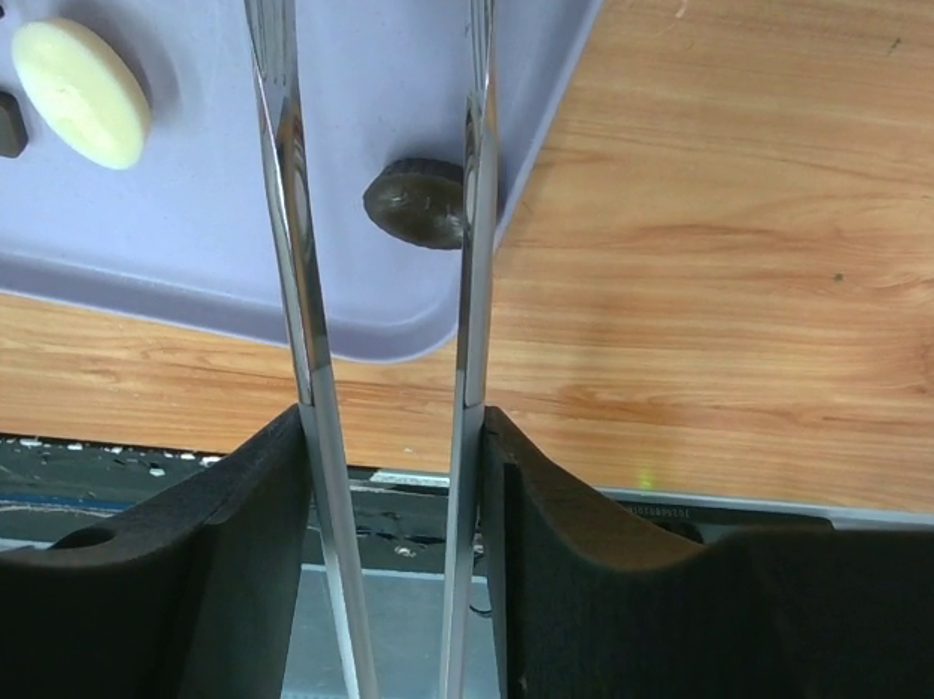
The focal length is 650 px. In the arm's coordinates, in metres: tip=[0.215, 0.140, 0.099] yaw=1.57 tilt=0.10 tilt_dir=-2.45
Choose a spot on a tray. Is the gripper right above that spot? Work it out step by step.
Tray: at (139, 242)
Going straight down, the gripper lands at: (415, 253)
Gap right in the image ≈ -0.096 m
Gap up in the image ≈ -0.014 m
Image right, in the arm's axes = (cos(yaw), sin(yaw)) = (cos(1.57), sin(1.57)) = (0.001, 1.000)
Image up, in the arm's axes = (-sin(yaw), cos(yaw)) = (-1.000, 0.001)
Move = gap right · image right + gap up · image up = -0.096 · (0.001, 1.000) + (-0.014) · (-1.000, 0.001) = (0.014, -0.096) m
Goal = tip + move = (0.215, 0.140) + (0.014, -0.096) = (0.229, 0.044) m
Length of the move = √(0.014² + (-0.096)²) = 0.097 m
Lined up (within 0.02 m)? 0.097 ≥ 0.02, so no
